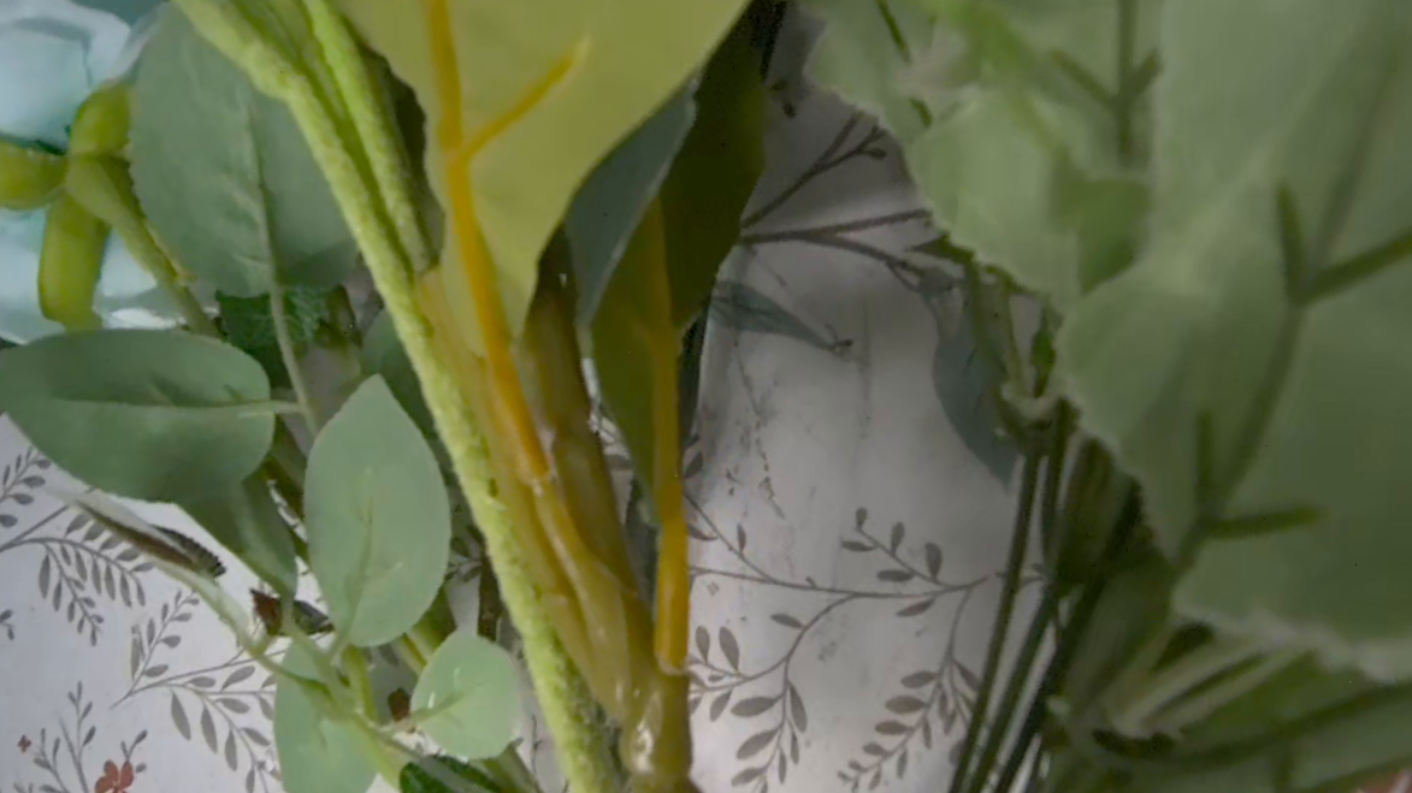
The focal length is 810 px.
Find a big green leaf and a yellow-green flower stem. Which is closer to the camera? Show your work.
Big green leaf: at (147, 409), depth ~ 13.8 cm
Yellow-green flower stem: at (340, 108), depth ~ 10.7 cm
Comparison: 10.7 < 13.8
Closer: yellow-green flower stem
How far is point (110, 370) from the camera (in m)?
0.137
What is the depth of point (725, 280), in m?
0.163
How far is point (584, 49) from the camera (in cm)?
7.7
